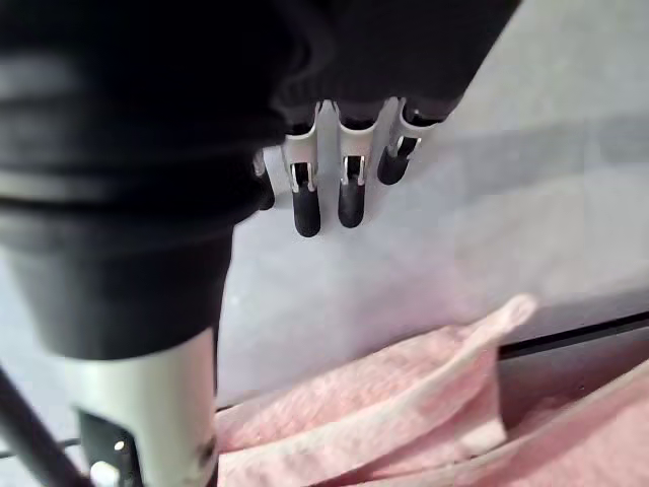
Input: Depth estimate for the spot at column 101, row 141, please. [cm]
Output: 4.4cm from the camera.
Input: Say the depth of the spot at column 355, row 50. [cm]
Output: The spot at column 355, row 50 sits about 6.1cm away.
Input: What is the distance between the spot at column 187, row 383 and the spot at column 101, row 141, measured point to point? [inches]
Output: It comes to 1.9in.
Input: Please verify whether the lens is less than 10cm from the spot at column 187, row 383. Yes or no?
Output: Yes
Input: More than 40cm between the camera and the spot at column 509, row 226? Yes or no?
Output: No
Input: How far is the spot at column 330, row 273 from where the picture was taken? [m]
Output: Maybe 0.200m.
